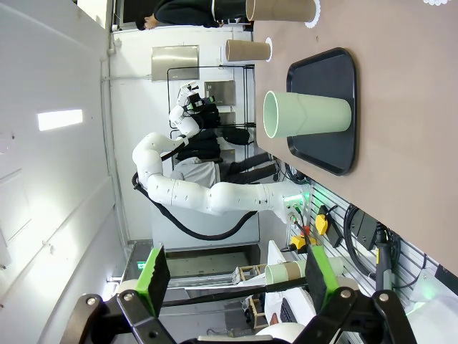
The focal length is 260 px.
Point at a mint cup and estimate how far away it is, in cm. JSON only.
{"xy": [308, 115], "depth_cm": 43.6}
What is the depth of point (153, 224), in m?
4.483
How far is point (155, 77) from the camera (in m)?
4.282
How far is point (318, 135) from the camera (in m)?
0.608
